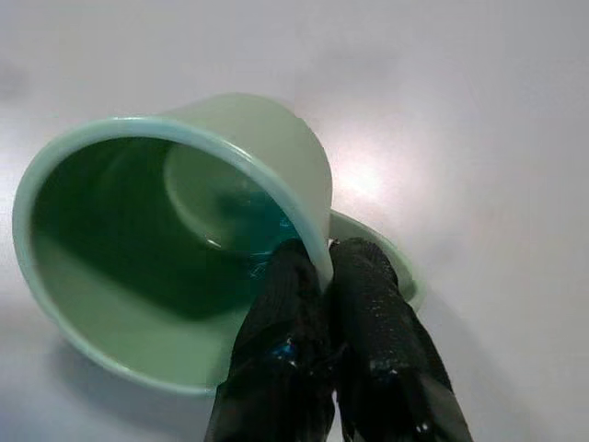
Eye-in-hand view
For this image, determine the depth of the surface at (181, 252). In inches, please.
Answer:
5.8
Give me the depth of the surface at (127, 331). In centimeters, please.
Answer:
10.8
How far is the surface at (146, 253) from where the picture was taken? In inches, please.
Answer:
5.2
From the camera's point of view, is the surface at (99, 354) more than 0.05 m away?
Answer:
Yes
